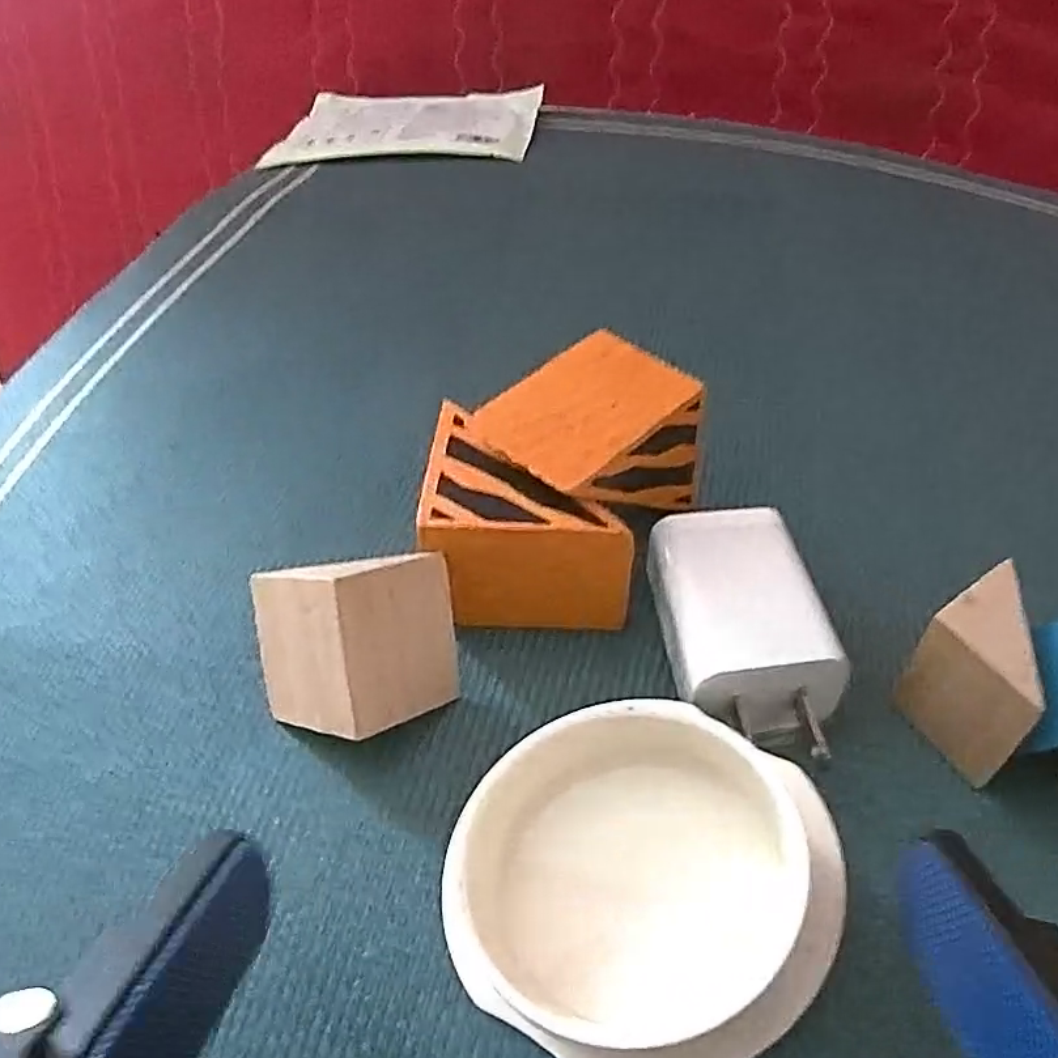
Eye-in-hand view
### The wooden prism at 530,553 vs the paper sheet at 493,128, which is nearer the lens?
The wooden prism is in front.

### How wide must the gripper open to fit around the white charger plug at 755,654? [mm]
Roughly 32mm.

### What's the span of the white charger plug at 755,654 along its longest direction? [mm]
Estimated 48mm.

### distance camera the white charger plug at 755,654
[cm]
About 14.1cm from the camera.

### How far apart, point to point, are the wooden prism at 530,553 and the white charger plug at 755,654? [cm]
It comes to 4.7cm.

